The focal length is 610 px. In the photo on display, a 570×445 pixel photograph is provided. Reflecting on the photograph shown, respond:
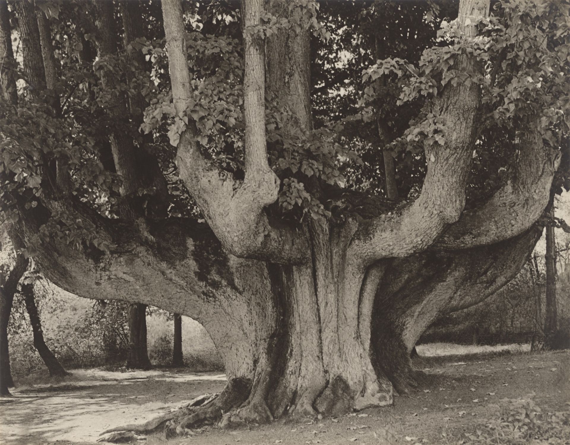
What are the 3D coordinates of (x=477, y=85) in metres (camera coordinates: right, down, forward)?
(2.45, -1.75, 7.73)

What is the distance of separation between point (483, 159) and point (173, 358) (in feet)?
36.8

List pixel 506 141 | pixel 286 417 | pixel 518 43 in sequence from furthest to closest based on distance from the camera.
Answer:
pixel 506 141, pixel 286 417, pixel 518 43

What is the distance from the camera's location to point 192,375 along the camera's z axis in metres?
16.3

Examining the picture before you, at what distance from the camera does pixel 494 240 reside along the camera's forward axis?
8.87 m

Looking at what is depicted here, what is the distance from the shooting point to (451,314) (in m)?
16.8

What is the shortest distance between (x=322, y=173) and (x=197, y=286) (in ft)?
9.07

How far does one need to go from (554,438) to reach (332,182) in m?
4.06

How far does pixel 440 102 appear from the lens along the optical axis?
784 centimetres

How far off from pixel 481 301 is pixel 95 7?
8.72 meters

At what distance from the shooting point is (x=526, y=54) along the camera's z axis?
733 centimetres

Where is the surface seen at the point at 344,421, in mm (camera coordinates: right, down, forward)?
(800, 2672, 8141)

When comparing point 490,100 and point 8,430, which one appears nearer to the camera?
point 490,100

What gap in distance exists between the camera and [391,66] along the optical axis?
751cm

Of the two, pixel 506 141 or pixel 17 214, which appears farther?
pixel 506 141

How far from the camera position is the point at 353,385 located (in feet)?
29.0

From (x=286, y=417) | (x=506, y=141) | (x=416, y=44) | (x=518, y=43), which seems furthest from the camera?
(x=416, y=44)

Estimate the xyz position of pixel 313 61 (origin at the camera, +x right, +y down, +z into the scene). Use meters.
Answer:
(0.62, -3.49, 13.16)

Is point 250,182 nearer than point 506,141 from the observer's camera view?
Yes

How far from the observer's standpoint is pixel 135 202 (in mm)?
10008

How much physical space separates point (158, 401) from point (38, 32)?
7.26 metres

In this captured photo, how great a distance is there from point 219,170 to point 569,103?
14.4 feet

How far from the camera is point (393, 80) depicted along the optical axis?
1216cm
